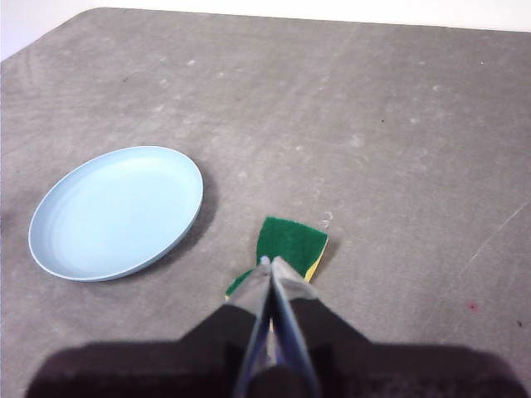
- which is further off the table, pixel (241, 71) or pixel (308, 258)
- The one that's higher is pixel (308, 258).
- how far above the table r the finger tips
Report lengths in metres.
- The tool tip's height over the table is 0.22 m.
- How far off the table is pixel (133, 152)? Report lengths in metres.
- Relative to the table, the height of pixel (133, 152) is 0.02 m.
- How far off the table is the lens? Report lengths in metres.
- The lens's height over the table is 0.33 m.
